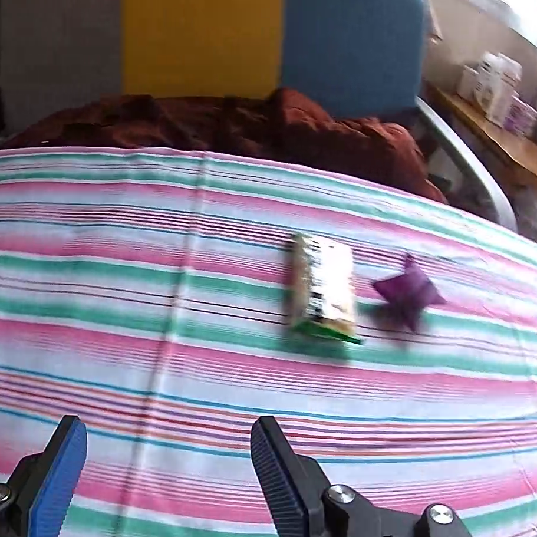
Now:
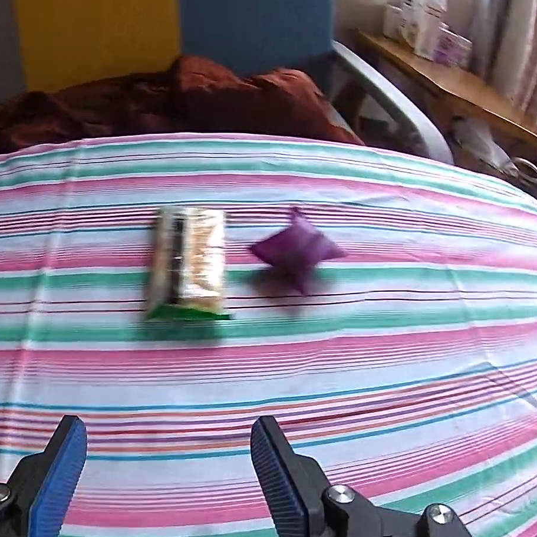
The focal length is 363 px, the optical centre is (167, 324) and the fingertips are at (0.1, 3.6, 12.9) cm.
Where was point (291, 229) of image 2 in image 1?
[408, 274]
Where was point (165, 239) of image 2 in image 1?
[305, 263]
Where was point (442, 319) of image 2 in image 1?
[510, 370]
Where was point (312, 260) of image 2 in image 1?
[422, 304]
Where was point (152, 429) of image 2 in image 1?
[291, 432]
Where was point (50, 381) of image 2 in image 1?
[195, 377]
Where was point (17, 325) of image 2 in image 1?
[160, 317]
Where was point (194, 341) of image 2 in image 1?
[327, 358]
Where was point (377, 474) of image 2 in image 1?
[457, 493]
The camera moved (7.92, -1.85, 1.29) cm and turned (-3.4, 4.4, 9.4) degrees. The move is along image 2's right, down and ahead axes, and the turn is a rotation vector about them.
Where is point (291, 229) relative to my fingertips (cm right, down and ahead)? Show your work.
Match in image 1: (408, 274)
Lens distortion: too large to triangulate
Estimated depth ≈ 24.3 cm
Right of the camera ≈ 8.9 cm
Down from the camera ≈ -6.8 cm
From the fingertips = (right, down, depth) − fingertips = (8.9, -6.8, 24.3) − (0.1, 3.6, 12.9) = (8.8, -10.4, 11.4) cm
If I closed now, would that point be between the fingertips? no
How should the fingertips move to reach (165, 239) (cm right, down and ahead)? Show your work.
Match in image 1: (305, 263)
Lens distortion: too large to triangulate
Estimated depth ≈ 25.9 cm
Right of the camera = (x − centre x) × depth / focal length = (165 − 167) × 25.9 / 363 = -0.1 cm
Down from the camera = (y − centre y) × depth / focal length = (239 − 324) × 25.9 / 363 = -6.1 cm
From the fingertips = (right, down, depth) − fingertips = (-0.1, -6.1, 25.9) − (0.1, 3.6, 12.9) = (-0.2, -9.7, 13.0) cm
If I closed now, would that point be between the fingertips? no
